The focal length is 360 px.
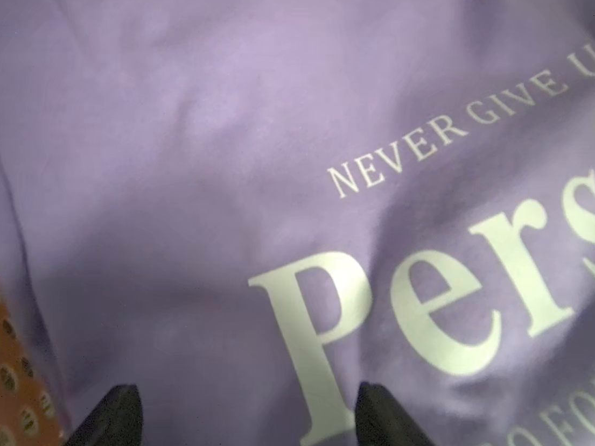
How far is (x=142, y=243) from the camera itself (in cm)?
10.3

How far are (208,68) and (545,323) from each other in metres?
0.126

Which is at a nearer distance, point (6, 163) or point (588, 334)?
point (6, 163)

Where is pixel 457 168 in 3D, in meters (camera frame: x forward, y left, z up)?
(0.127, -0.052, 0.017)

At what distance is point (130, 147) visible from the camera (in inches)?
4.13

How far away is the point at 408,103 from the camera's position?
5.23 inches

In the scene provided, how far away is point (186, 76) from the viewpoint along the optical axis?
0.111 metres

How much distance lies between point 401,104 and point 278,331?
8.4cm

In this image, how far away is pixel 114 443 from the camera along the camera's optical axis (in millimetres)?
76

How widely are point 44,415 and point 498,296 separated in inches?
6.10

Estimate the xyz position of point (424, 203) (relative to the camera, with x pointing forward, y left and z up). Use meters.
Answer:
(0.124, -0.040, 0.006)

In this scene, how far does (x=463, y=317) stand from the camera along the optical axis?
11.6 cm

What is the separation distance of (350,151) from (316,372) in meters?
0.066

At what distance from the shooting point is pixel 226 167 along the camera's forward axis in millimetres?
114

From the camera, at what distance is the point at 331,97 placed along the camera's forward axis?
127 mm

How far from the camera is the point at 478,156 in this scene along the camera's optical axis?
0.129m

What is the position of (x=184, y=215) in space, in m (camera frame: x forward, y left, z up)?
(0.108, 0.035, 0.002)

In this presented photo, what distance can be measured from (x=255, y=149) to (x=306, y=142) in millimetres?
18

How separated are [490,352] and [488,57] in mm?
96
